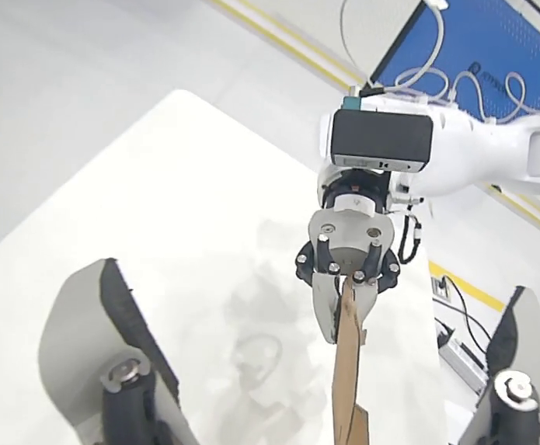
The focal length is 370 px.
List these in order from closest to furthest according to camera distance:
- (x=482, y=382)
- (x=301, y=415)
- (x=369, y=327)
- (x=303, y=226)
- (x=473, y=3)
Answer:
(x=301, y=415), (x=369, y=327), (x=303, y=226), (x=482, y=382), (x=473, y=3)

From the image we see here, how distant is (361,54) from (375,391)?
9.619ft

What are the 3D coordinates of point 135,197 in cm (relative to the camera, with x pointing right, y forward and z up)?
(-16.9, 51.0, 3.0)

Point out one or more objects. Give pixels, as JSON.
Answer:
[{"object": "carton", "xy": [349, 397]}]

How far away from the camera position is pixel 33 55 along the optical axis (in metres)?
1.622

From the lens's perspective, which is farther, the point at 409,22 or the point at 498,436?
the point at 409,22

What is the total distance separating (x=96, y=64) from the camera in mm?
1763

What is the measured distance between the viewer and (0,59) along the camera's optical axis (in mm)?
1519

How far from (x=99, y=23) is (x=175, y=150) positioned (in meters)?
1.736

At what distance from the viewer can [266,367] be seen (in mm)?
424

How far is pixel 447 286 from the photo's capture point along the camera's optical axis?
5.945ft

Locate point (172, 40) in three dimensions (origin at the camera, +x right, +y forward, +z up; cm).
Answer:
(-51.4, 220.6, 96.4)

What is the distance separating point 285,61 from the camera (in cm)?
280.0

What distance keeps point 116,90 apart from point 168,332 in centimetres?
154.3

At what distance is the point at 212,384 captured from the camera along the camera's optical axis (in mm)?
383

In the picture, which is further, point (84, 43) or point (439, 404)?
point (84, 43)

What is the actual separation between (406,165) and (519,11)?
3063mm

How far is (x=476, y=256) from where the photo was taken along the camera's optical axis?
2188 millimetres
